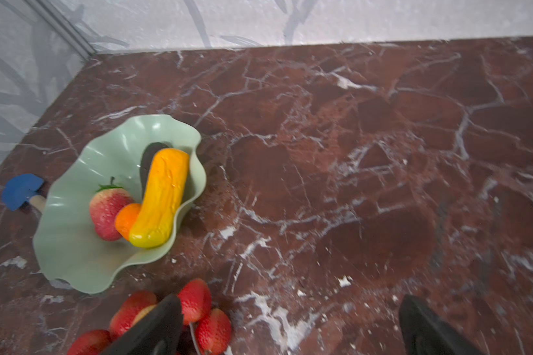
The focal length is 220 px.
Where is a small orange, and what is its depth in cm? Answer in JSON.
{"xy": [127, 214], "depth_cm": 28.0}
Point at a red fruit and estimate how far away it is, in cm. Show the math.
Pixel: (212, 333)
Opposite edges: (201, 320), (227, 348)
Apparent size = √((227 − 201)² + (348 − 320)²) = 38 px
Physical size ≈ 3.6 cm
Depth = focal length × physical size / apparent size = 220 × 3.6 / 38 = 20.8 cm
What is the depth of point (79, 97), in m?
0.514
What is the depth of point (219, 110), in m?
0.404
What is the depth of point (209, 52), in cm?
49.3
